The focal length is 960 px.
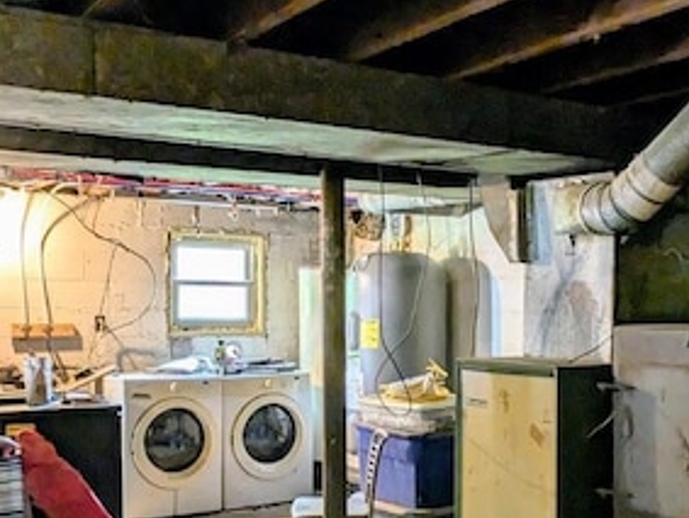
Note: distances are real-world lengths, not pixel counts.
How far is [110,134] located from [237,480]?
3.21 meters

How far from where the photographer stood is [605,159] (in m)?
3.76

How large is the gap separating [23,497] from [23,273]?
1905 mm

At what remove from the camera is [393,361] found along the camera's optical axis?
18.3ft

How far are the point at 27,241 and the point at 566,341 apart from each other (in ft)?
12.1

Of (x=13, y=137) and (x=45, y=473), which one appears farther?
(x=45, y=473)

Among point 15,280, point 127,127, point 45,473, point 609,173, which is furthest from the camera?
point 15,280

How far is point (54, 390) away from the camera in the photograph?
567 cm

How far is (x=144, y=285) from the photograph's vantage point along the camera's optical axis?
259 inches

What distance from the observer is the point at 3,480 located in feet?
15.1

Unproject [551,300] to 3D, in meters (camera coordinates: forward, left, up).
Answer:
(4.03, -0.88, -0.18)

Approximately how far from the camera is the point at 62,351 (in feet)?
20.5

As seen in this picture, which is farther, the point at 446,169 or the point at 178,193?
the point at 178,193

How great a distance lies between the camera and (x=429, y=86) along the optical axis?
10.7 feet

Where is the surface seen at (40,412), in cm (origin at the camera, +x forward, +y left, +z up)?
(508, 160, -82)

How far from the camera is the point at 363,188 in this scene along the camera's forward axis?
471cm

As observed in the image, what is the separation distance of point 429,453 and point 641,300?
1207mm

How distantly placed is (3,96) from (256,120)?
71 cm

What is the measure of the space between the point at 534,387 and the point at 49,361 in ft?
11.0

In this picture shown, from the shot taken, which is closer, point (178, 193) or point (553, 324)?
point (553, 324)

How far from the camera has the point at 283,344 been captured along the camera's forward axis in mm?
7151

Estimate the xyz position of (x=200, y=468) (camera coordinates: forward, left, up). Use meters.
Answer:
(5.99, 0.90, -1.33)

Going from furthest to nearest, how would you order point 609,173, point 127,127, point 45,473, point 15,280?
point 15,280, point 45,473, point 609,173, point 127,127
